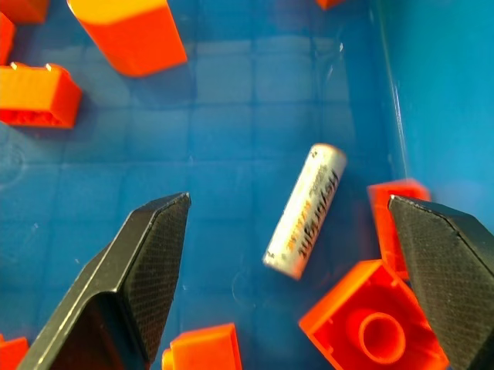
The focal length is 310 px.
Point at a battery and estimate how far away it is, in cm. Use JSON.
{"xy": [299, 225], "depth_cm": 13.3}
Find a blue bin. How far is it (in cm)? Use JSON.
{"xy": [384, 80], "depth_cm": 16.4}
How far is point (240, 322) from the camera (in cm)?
13.7
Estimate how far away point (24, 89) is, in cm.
15.3
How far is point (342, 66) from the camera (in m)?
0.175
